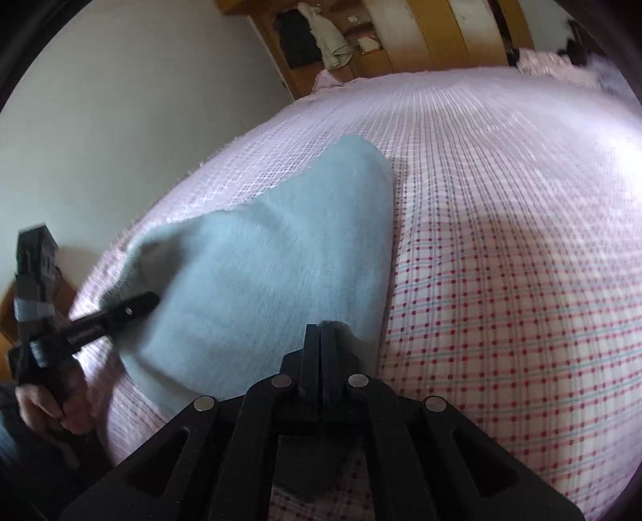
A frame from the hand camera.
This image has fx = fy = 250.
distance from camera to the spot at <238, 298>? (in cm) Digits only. 15.3
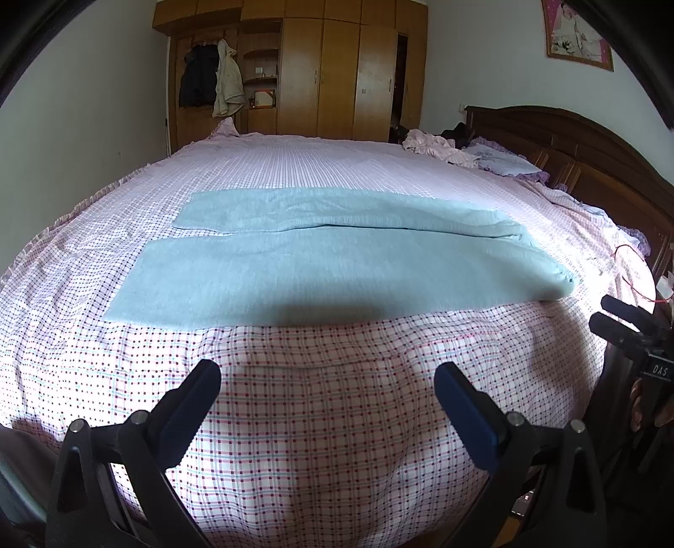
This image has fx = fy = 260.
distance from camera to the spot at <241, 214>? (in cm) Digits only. 35.6
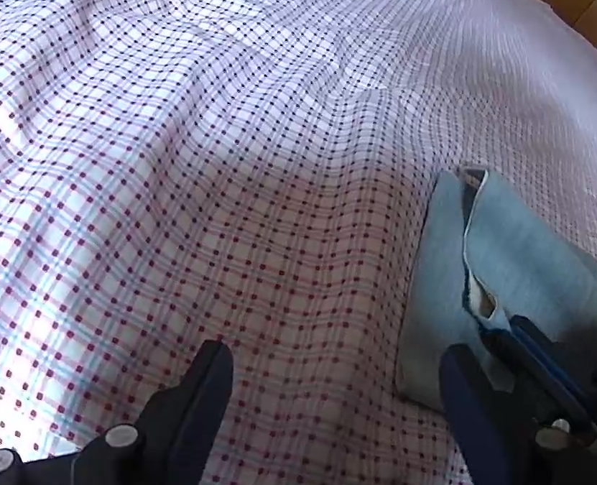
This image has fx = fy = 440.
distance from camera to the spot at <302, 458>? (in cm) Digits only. 12.5
